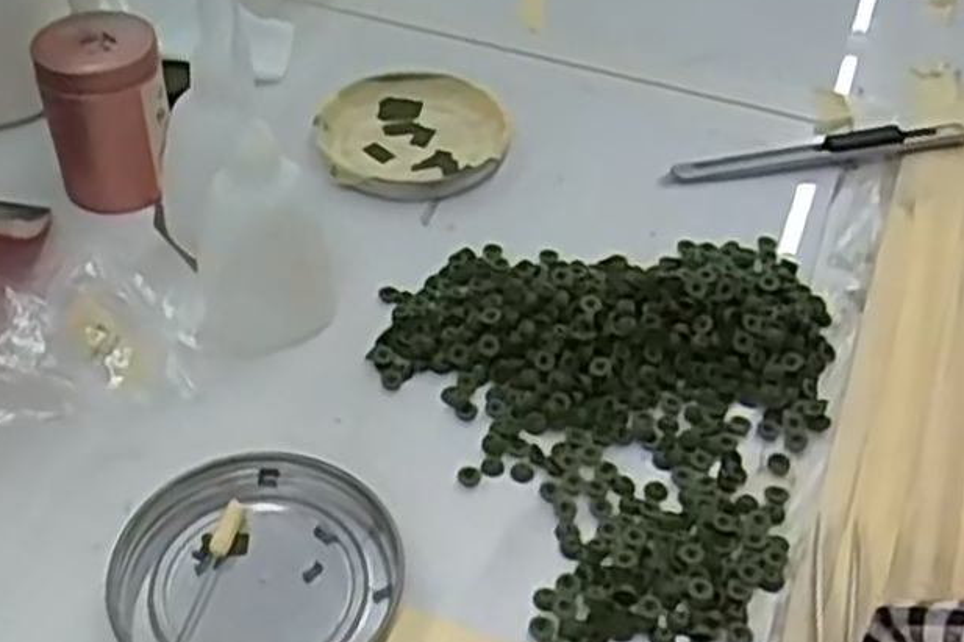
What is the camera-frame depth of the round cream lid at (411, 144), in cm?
47.4
